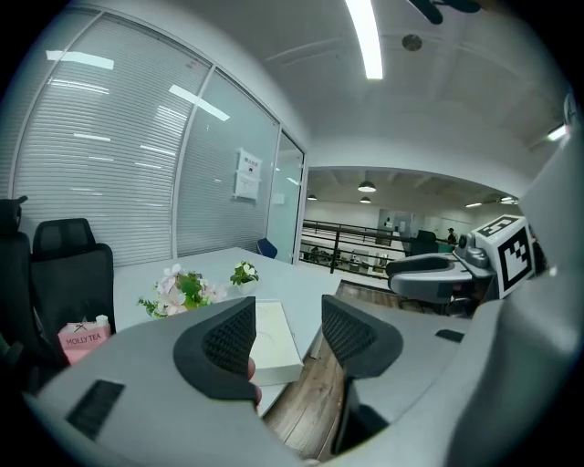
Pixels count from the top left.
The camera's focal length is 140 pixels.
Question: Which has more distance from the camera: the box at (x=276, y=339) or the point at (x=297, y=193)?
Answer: point at (x=297, y=193)

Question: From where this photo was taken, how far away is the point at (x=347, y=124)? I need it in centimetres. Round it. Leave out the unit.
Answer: 211

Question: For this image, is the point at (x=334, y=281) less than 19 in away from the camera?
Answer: Nope

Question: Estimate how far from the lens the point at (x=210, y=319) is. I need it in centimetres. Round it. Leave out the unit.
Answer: 6

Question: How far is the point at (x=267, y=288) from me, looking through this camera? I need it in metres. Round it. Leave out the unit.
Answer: 0.65

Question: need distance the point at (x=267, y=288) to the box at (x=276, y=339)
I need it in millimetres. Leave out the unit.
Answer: 369

